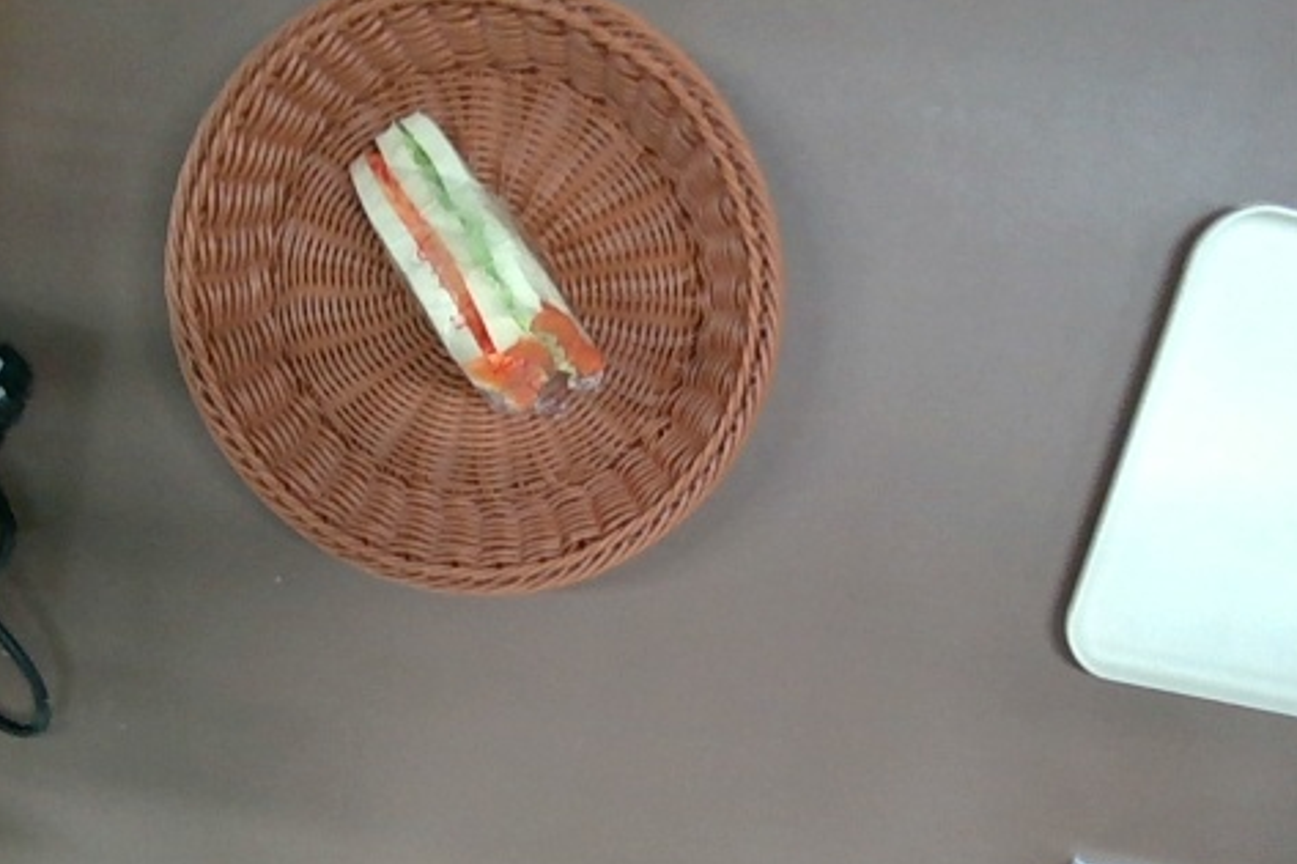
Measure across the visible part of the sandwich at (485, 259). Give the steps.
Real size ≈ 5.2 cm
Opposite edges: (421, 302), (521, 236)
Size in the image = √((521 - 421)² + (302 - 236)²) = 120 px
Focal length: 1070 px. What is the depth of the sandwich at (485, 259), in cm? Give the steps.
Depth = focal length × real size / size in the image = 1070 × 5.2 / 120 = 46.4 cm
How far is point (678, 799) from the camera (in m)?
0.64
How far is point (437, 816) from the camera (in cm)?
64.6
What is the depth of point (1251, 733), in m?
0.63
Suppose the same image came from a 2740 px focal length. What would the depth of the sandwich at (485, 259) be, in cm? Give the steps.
Depth = focal length × real size / size in the image = 2740 × 5.2 / 120 = 118.7 cm
